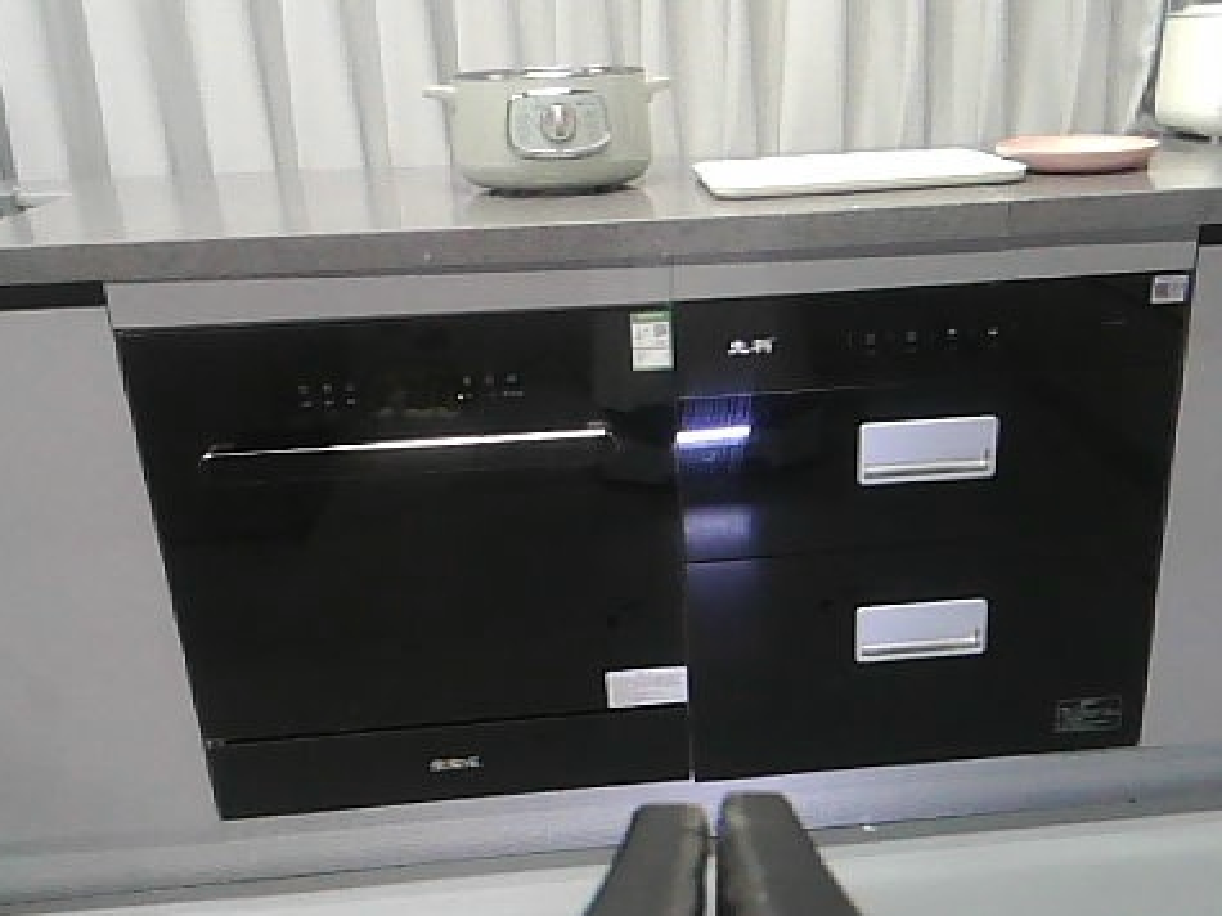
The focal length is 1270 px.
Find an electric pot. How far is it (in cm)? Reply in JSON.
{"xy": [533, 129], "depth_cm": 146.7}
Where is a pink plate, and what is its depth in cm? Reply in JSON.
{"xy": [1076, 153], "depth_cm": 150.0}
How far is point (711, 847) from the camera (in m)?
0.110
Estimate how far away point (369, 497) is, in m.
1.424
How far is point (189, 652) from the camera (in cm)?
147.8
